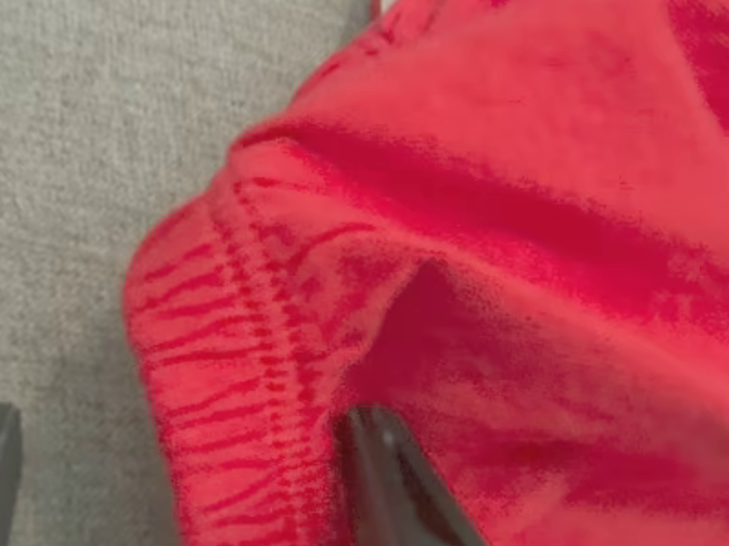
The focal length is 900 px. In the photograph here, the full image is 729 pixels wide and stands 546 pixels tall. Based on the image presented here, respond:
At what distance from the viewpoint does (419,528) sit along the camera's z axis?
3.40 inches

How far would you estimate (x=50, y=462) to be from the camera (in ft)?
0.336

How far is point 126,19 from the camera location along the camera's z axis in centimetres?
14.4

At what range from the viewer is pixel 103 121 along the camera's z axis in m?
0.131

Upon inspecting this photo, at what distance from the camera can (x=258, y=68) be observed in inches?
6.22

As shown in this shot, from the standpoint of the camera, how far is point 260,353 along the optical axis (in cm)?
10.2
